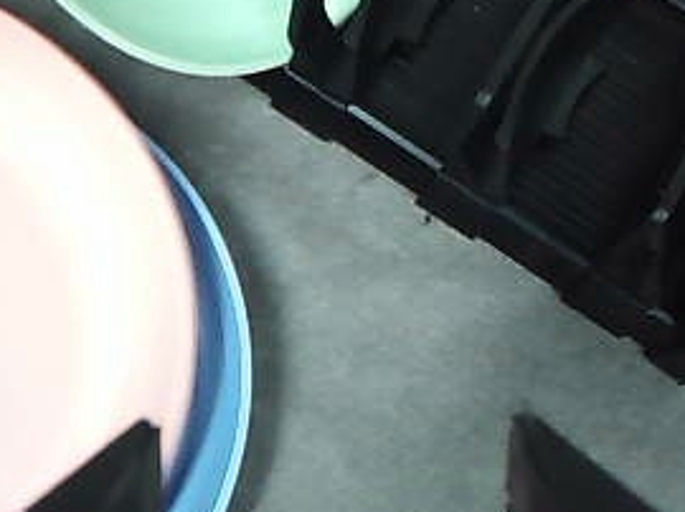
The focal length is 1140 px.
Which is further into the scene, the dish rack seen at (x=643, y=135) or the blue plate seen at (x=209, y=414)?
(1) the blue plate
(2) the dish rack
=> 2
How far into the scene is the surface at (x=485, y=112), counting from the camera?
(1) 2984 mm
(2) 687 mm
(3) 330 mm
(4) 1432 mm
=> 3
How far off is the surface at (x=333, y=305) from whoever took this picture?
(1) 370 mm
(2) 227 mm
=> 1
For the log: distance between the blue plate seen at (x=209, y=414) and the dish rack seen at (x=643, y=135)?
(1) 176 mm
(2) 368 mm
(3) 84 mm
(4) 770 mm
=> 1
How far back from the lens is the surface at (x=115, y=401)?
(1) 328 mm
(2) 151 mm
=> 1
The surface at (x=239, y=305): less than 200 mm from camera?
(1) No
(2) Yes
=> 1
